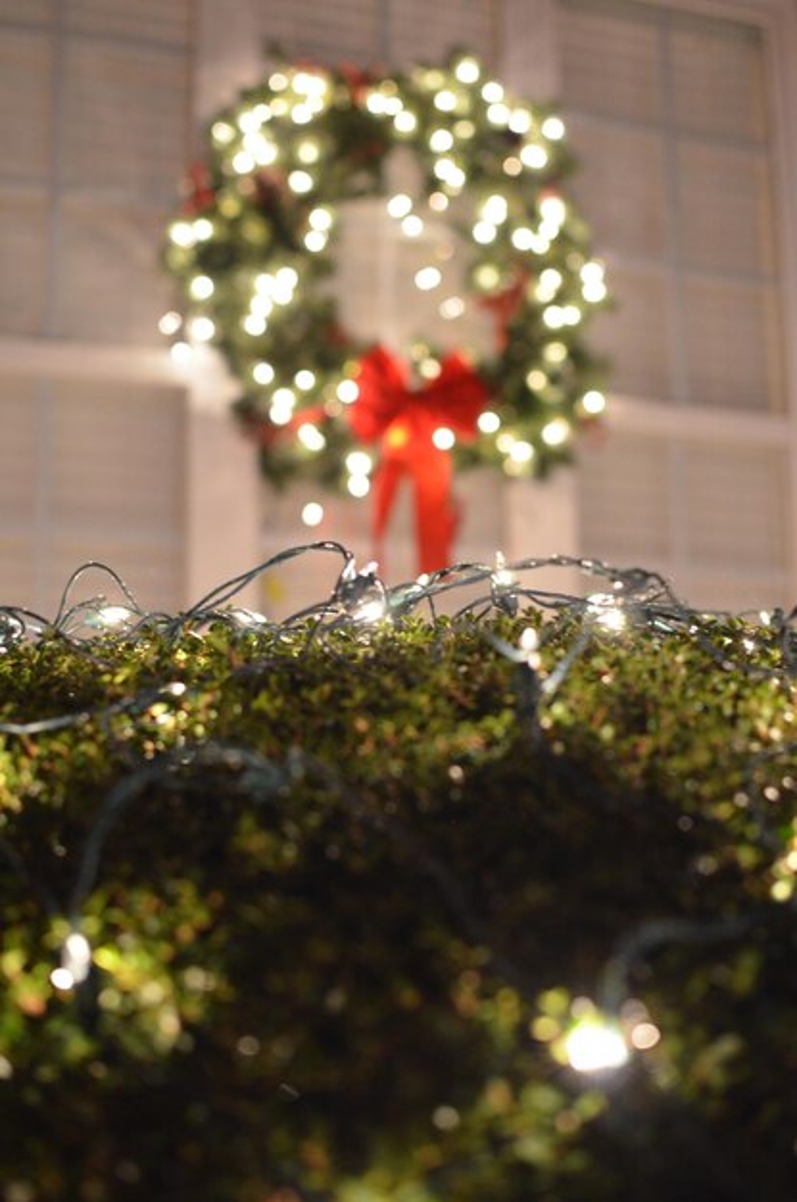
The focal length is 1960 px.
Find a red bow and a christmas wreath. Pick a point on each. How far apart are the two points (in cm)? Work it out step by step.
Red bow: pixel (415, 442), depth ~ 269.6 cm
Christmas wreath: pixel (296, 308), depth ~ 270.3 cm
Offset across the image ~ 24.8 cm
Depth offset = 270.3 - 269.6 = 0.7 cm
Distance = sqrt(offset across the image**2 + depth offset**2) = sqrt(24.8**2 + 0.7**2) = 24.8 cm
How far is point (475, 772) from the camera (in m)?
1.155
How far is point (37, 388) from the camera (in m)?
2.821
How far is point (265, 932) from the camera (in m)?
1.115
